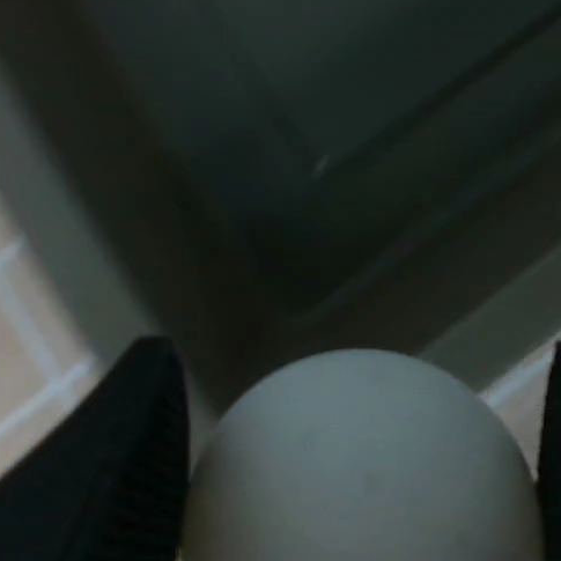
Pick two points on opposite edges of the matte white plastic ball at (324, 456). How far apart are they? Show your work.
Real size: about 3.2 cm
Edge pixels: (200, 456), (522, 456)
Apparent size = 522 - 200 = 322 px
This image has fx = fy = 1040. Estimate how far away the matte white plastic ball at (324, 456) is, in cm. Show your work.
Depth = focal length * real size / apparent size = 1040 * 3.2 / 322 = 10.3 cm
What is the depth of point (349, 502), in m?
0.093
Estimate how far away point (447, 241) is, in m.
0.292
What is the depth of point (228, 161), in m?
0.305
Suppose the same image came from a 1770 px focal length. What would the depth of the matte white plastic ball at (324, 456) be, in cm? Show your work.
Depth = focal length * real size / apparent size = 1770 * 3.2 / 322 = 17.6 cm
